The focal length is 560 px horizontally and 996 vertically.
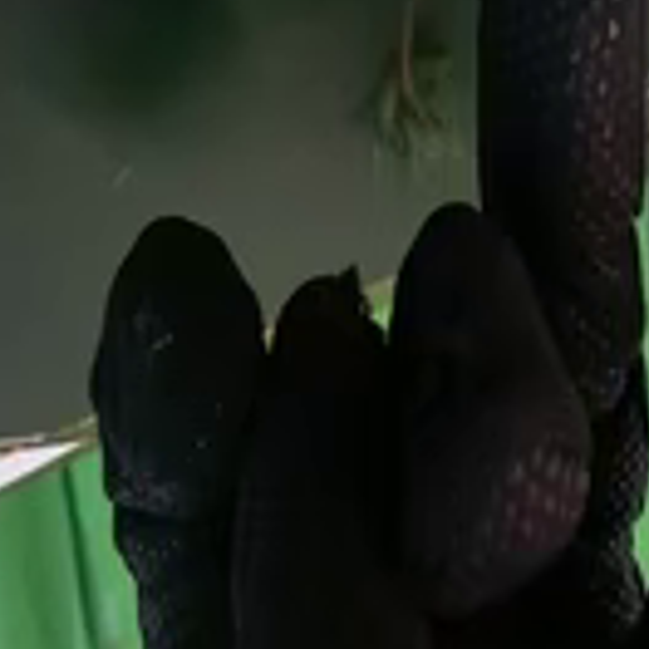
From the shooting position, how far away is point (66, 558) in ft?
4.339

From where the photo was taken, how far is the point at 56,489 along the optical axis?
1.330 meters

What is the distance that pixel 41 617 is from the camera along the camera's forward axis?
1.318 m

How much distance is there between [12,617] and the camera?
131.8 centimetres

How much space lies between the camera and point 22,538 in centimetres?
132.6
